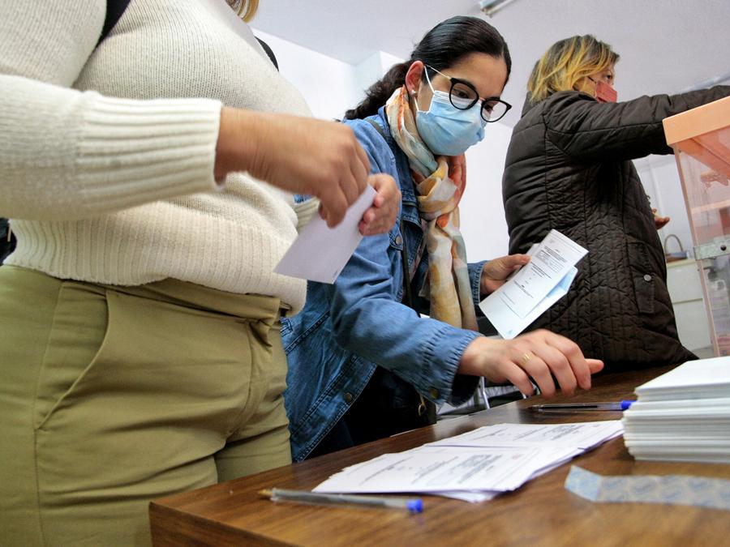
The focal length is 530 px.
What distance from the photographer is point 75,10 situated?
1.56ft

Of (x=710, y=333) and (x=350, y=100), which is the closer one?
(x=710, y=333)

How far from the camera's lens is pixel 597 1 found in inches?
123

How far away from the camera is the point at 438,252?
1152mm

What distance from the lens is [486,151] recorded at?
443 cm

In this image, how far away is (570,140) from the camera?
1291mm

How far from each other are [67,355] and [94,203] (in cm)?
17

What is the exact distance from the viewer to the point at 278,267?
0.53 metres

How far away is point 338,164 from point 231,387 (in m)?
0.28

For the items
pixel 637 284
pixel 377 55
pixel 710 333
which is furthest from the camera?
pixel 377 55

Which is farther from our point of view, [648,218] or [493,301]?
[648,218]

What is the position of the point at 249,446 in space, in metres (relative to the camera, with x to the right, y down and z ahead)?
(-0.14, 0.22, 0.67)

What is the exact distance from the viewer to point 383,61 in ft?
11.5

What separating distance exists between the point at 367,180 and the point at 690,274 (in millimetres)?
4833

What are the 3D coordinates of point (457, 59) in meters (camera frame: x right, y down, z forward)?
(0.21, -0.49, 1.20)

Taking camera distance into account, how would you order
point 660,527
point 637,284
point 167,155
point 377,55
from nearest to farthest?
point 660,527 → point 167,155 → point 637,284 → point 377,55

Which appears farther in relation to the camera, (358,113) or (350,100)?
(350,100)

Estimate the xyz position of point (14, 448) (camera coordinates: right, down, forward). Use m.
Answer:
(-0.31, 0.15, 0.48)

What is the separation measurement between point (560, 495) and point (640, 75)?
453 centimetres

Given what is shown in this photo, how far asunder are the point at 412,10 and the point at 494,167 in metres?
1.71

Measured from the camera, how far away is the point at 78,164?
395 millimetres

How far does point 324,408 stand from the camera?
0.86 meters

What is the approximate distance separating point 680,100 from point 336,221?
102cm
